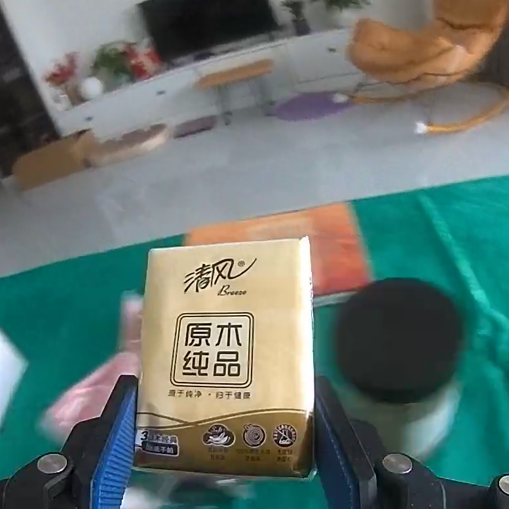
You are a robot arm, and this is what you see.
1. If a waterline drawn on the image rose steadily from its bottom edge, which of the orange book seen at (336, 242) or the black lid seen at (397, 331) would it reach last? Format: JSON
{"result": "the orange book"}
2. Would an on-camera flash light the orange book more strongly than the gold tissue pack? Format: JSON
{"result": "no"}
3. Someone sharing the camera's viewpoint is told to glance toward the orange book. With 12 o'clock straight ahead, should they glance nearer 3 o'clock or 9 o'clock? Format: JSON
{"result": "3 o'clock"}
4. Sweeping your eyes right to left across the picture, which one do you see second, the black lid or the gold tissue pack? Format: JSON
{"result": "the gold tissue pack"}
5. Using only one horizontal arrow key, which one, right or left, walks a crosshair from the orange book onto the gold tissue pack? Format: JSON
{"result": "left"}
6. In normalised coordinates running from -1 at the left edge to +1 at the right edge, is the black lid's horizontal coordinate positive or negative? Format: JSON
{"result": "positive"}
